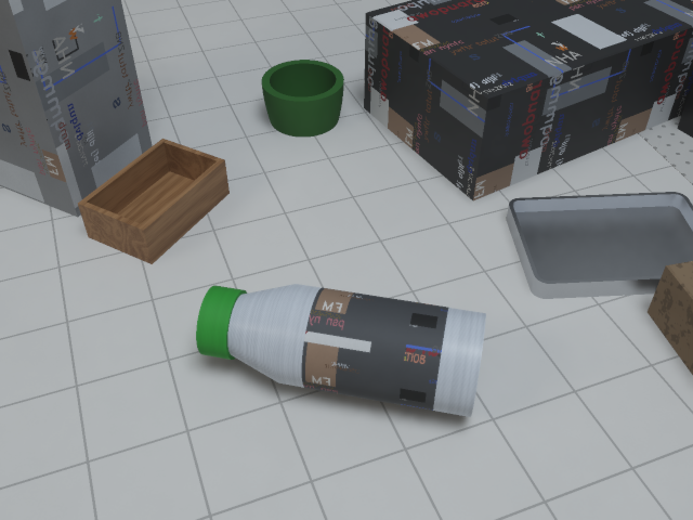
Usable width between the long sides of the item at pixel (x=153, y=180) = 3.7 cm
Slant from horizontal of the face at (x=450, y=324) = 2°
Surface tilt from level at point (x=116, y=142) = 90°
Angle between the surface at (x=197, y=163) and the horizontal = 90°
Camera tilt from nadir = 47°
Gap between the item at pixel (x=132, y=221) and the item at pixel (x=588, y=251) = 15.3 cm
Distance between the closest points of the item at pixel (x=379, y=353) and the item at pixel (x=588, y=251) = 5.2 cm
